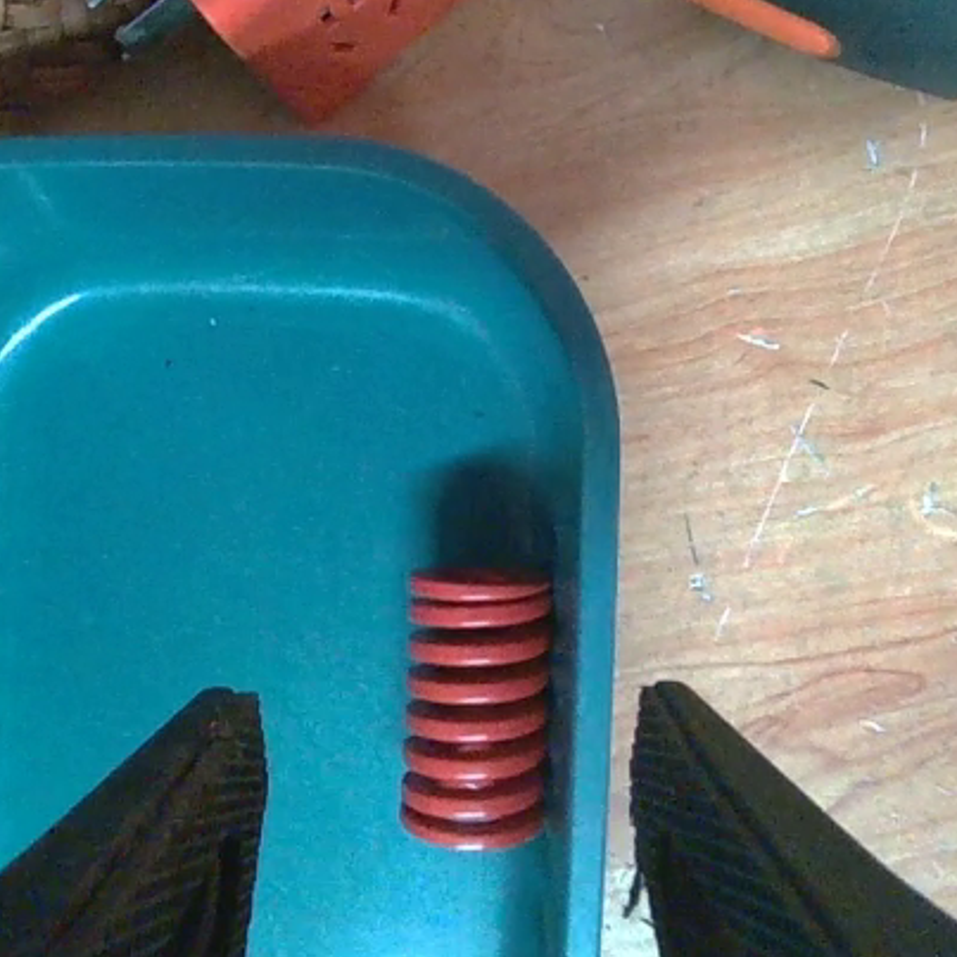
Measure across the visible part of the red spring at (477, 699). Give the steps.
Actual size ≈ 5.4 cm
Endpoints: (470, 849), (483, 574)
Size in the image = √((483 − 470)² + (849 − 574)²) = 275 px
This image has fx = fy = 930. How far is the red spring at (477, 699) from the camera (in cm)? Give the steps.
Depth = focal length × actual size / size in the image = 930 × 5.4 / 275 = 18.3 cm
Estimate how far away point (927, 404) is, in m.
0.194
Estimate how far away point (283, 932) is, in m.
0.210
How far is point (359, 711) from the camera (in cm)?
20.8
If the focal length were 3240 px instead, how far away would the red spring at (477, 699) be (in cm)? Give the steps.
Depth = focal length × actual size / size in the image = 3240 × 5.4 / 275 = 63.6 cm
